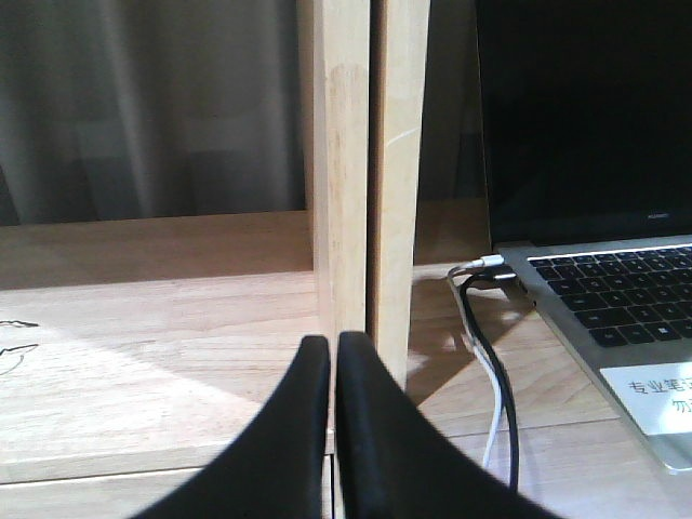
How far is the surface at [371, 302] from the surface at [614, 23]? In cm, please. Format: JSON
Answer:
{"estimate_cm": 34.1}
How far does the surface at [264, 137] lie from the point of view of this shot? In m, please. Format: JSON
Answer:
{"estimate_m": 0.603}
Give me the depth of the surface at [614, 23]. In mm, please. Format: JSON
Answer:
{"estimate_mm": 440}
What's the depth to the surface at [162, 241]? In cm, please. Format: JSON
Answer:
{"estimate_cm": 49.7}
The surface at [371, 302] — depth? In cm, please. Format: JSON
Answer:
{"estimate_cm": 27.2}
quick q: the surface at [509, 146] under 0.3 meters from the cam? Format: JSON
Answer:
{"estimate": false}
